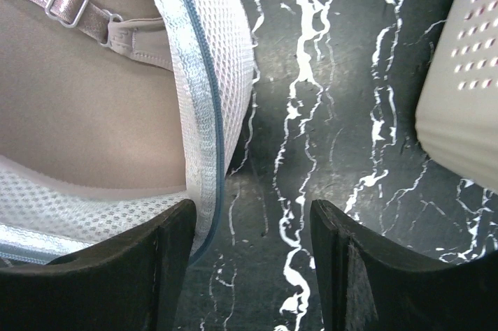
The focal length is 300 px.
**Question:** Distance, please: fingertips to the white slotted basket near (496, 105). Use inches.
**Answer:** 5in

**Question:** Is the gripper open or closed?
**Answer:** Open

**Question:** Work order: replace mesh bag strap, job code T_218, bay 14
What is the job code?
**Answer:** T_218

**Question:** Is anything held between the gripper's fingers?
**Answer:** No, there is nothing between the fingers.

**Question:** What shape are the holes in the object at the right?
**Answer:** small rounded slots

